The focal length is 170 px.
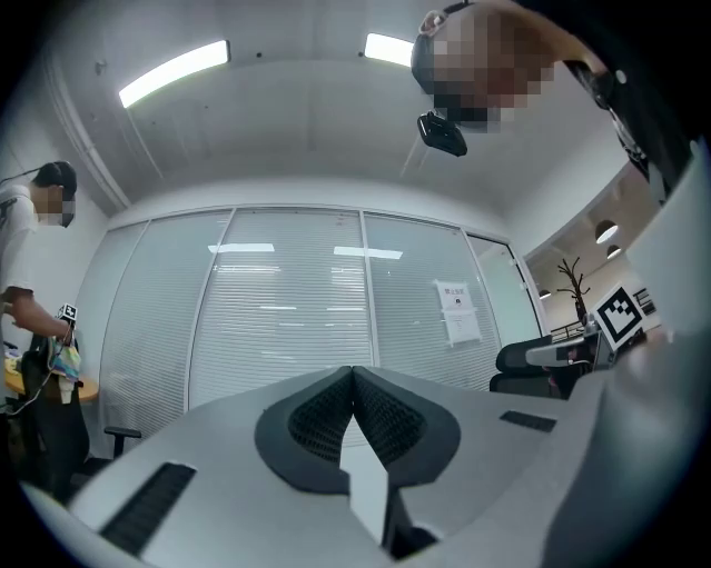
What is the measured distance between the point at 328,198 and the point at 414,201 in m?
0.861

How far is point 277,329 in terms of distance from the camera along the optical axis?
0.849 meters

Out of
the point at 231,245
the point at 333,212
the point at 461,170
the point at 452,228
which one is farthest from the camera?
the point at 461,170

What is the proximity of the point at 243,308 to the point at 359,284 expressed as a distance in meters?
0.721

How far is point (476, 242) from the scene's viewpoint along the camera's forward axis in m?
1.575

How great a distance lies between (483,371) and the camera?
945 mm

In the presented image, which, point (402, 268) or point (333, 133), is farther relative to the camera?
point (333, 133)

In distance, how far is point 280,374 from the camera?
29.67 inches

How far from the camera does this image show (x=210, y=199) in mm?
1147

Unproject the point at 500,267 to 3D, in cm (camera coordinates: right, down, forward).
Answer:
(159.7, -18.4, 153.2)

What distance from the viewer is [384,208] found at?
1422 mm

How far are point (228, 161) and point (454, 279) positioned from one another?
8.764ft

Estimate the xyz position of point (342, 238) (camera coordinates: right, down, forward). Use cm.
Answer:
(-9.7, -33.3, 119.5)

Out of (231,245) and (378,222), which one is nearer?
(231,245)

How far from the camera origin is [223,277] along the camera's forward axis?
90.4cm

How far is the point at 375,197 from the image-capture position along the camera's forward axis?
4.826 ft

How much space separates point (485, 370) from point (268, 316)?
148.6 cm

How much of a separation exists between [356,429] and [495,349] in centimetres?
115.5

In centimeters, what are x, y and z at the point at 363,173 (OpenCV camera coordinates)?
(9.0, -118.4, 161.5)

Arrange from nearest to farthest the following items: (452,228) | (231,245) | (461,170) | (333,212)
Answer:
(231,245) → (333,212) → (452,228) → (461,170)

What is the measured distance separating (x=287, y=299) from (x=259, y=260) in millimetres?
344

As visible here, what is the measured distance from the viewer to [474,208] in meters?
1.811

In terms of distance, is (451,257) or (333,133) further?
(333,133)
